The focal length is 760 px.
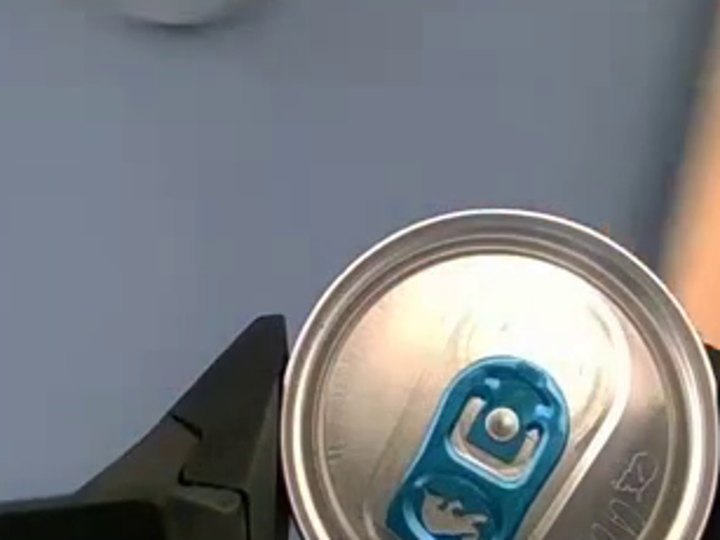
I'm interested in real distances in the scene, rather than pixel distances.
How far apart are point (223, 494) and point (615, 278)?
0.051 meters

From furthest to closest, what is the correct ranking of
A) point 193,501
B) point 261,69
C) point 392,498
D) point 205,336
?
point 261,69, point 205,336, point 392,498, point 193,501

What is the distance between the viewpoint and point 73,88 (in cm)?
28.8

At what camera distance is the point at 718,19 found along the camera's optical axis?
281mm

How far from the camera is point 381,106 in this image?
0.278 meters

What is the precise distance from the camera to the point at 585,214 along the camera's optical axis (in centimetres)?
26.2

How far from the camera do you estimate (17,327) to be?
264mm

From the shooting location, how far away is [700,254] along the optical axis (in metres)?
0.213

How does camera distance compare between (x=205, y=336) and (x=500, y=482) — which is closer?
(x=500, y=482)

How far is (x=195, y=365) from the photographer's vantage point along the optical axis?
25.6 centimetres

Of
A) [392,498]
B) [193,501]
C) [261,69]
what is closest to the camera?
[193,501]

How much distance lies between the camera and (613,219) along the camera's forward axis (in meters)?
0.261

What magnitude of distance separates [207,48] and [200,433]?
0.780ft

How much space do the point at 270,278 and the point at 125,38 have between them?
111 mm

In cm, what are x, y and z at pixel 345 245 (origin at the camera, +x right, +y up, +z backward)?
(-0.4, 0.9, -26.4)

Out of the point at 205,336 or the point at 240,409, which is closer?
the point at 240,409

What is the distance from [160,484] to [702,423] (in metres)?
0.059

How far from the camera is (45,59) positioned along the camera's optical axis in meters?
0.292

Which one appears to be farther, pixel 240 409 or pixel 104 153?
pixel 104 153

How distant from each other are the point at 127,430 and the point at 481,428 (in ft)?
0.628

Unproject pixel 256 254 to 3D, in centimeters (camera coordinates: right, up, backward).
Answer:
(-3.5, 0.5, -26.5)

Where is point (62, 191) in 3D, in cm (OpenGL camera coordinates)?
(-10.4, 2.8, -27.7)
